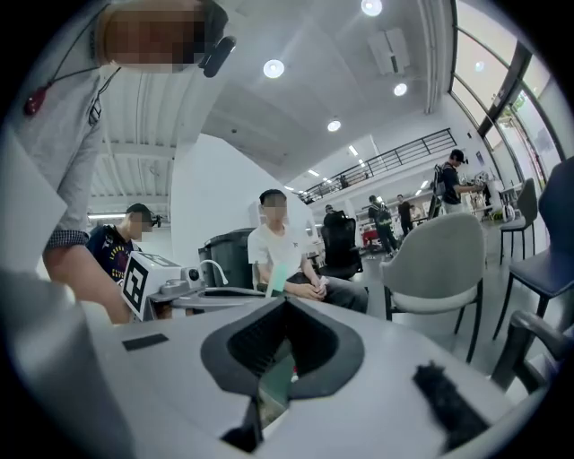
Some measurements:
<question>What distance separates the surface at (333, 180) from the camera?</question>
<answer>5767 mm</answer>
<question>Camera distance of the surface at (207, 132)?</question>
<answer>3656 mm</answer>
<question>Who is nearer to the camera, the surface at (204, 319) or the surface at (221, 217)?</question>
<answer>the surface at (204, 319)</answer>
<question>Which one is farther, camera-wise: the surface at (267, 248) or the surface at (221, 326)?</question>
<answer>the surface at (267, 248)</answer>
<question>Is distance camera to the surface at (174, 203) smaller than 900 mm? Answer yes or no.</question>
<answer>no</answer>
<question>Estimate the true distance between the surface at (267, 248) and the surface at (204, 319).</question>
<answer>808 mm</answer>
<question>How far is the surface at (333, 180) from the surface at (174, 203)?</question>
<answer>5952 mm</answer>
